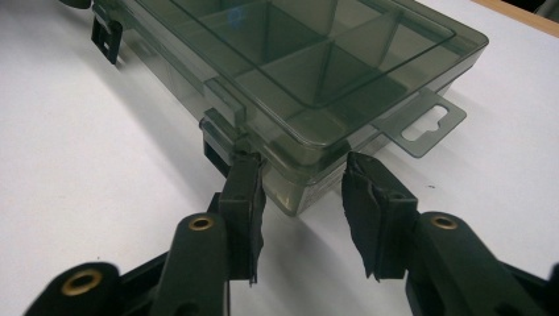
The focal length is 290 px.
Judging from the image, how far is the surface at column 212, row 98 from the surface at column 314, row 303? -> 86 millimeters
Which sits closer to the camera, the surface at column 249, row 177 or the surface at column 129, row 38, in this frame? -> the surface at column 249, row 177
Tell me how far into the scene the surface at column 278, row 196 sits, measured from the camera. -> 120 millimeters
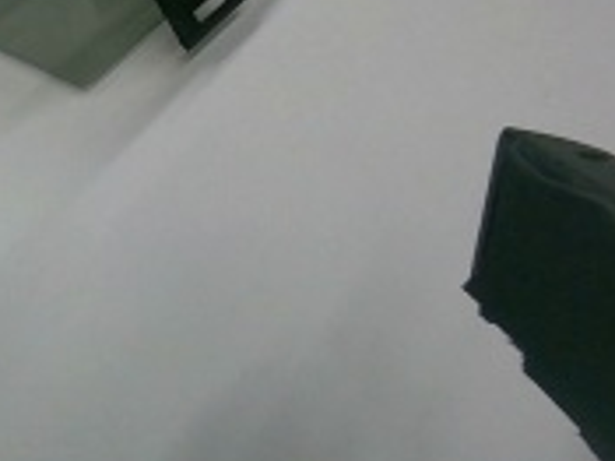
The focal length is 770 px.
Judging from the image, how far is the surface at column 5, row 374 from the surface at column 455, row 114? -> 116 millimeters
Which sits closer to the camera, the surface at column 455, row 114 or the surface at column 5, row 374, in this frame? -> the surface at column 5, row 374
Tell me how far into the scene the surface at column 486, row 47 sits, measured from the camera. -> 203 millimeters
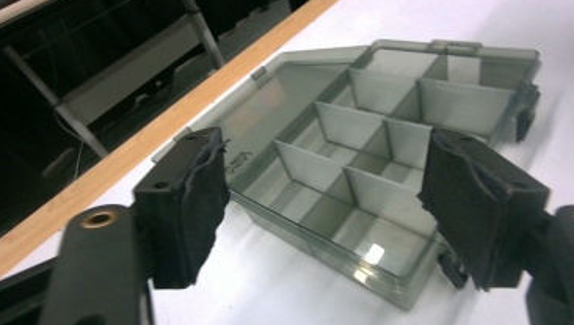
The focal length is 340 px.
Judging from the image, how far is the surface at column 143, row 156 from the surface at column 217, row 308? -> 248 millimeters
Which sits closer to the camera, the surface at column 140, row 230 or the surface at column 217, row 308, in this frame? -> the surface at column 140, row 230
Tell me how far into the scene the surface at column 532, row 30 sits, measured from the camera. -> 319 millimeters
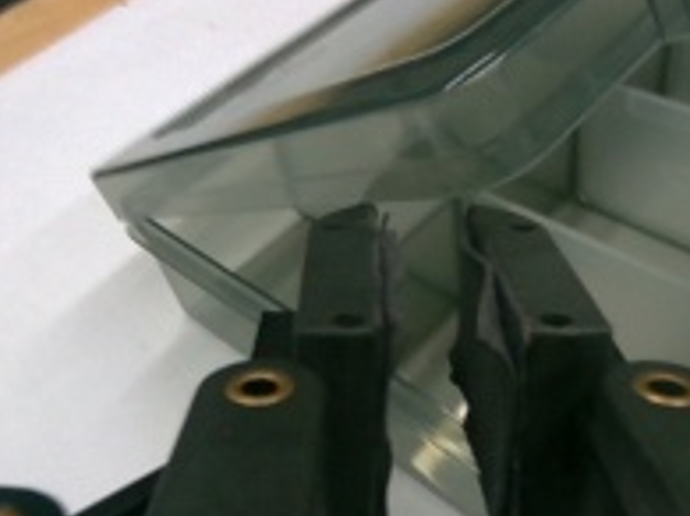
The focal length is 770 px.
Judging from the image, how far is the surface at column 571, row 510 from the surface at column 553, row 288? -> 25 millimeters
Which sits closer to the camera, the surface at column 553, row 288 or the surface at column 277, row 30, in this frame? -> the surface at column 553, row 288
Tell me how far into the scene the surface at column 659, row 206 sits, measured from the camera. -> 198 millimeters
